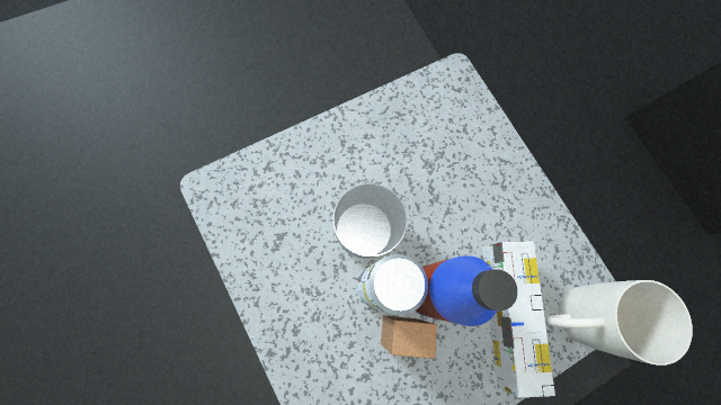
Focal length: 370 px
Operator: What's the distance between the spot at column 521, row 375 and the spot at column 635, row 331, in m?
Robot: 0.159
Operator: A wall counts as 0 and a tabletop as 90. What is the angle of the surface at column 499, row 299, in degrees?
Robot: 90
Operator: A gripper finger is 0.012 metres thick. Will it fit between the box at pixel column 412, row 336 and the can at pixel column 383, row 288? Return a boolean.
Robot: False
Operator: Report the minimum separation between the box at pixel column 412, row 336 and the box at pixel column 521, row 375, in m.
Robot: 0.089
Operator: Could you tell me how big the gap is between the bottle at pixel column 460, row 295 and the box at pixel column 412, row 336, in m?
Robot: 0.006
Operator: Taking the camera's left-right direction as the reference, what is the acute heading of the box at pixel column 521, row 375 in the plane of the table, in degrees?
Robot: 88
